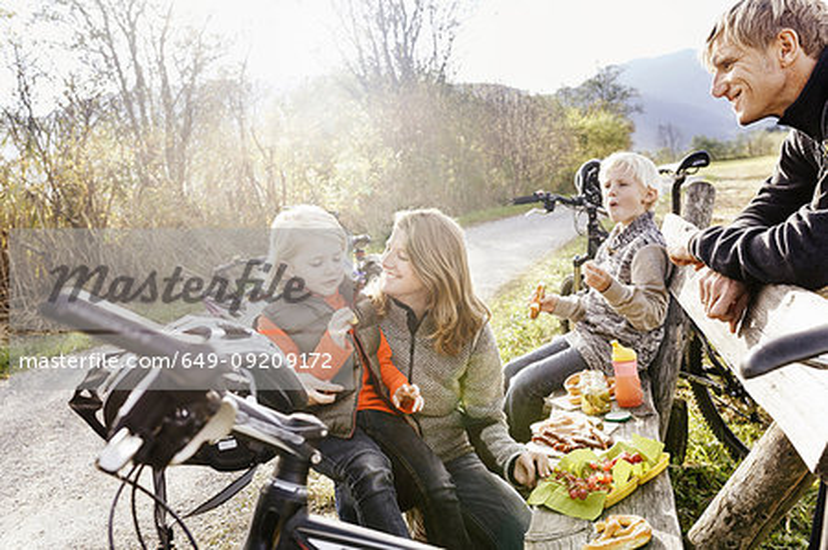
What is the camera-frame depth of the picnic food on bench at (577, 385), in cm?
310.3
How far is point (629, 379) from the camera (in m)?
2.871
